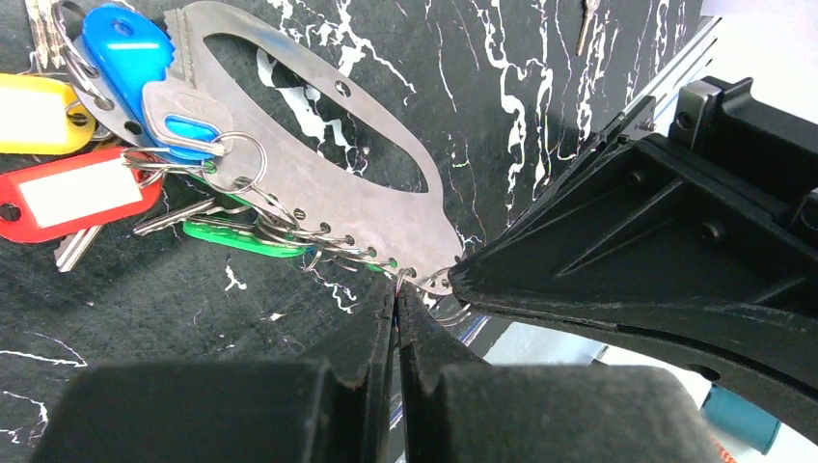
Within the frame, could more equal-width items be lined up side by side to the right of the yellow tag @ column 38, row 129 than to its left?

yes

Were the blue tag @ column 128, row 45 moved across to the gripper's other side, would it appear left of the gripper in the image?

no

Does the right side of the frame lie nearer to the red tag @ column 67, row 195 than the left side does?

no

